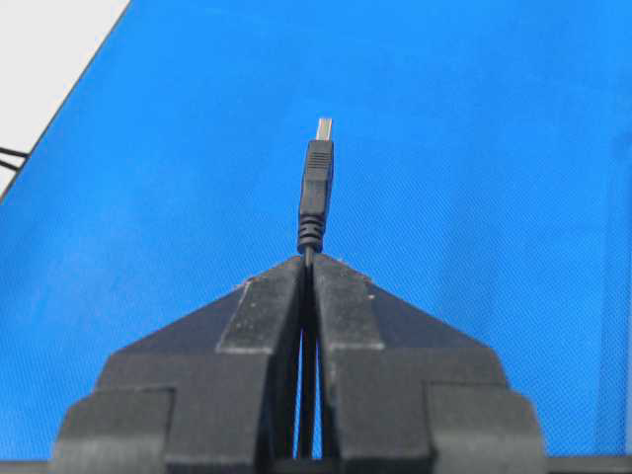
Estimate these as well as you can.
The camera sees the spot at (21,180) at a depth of 27.6 cm.
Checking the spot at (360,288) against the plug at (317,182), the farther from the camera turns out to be the plug at (317,182).
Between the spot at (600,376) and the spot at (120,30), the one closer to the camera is the spot at (600,376).
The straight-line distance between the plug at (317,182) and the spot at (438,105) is 15.3 cm.
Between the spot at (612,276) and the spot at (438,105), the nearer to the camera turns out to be the spot at (612,276).
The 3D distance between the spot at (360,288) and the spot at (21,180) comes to 20.4 cm.
